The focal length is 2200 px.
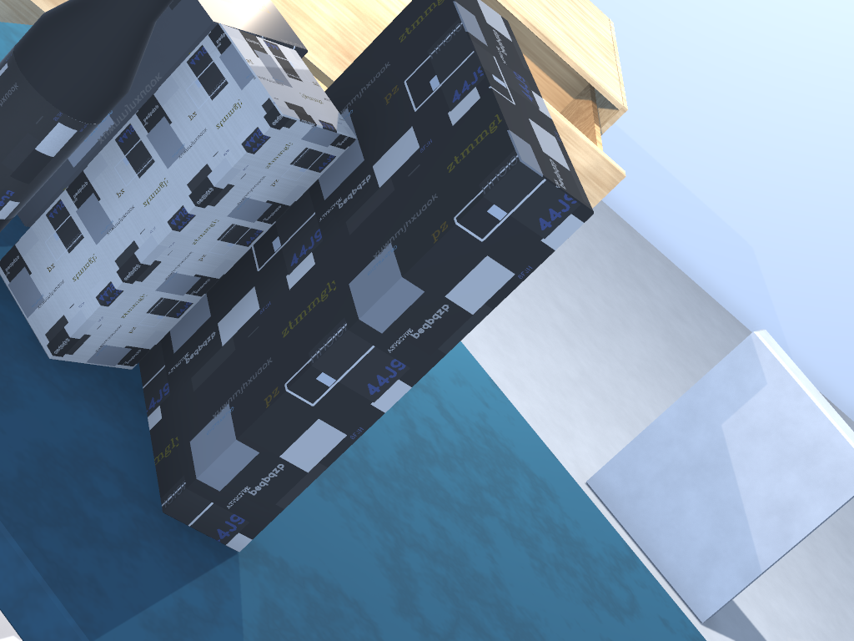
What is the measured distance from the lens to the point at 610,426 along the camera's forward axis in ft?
12.085

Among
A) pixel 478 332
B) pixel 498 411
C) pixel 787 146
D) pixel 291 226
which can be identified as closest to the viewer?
pixel 291 226

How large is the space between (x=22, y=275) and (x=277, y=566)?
0.214 meters

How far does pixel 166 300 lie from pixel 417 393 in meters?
0.353

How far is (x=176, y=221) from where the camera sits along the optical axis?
3.825ft

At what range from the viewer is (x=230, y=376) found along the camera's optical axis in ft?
3.902

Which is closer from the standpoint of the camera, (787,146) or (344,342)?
(344,342)

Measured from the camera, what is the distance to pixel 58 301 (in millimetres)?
1204

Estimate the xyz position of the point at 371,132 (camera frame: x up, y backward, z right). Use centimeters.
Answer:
(10.2, -120.0, -3.0)

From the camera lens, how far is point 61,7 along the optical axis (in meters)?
1.148

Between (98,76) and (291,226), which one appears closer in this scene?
(98,76)

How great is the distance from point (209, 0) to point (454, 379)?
0.446 meters

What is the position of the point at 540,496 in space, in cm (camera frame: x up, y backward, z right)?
(-12.5, -157.1, 8.1)

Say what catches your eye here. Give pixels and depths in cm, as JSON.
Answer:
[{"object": "box", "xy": [363, 270], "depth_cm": 114.0}]

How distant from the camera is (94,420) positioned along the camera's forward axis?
119.3cm

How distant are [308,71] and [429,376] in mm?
411

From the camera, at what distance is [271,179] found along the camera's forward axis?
3.874ft

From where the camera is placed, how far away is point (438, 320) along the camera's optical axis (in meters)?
1.133
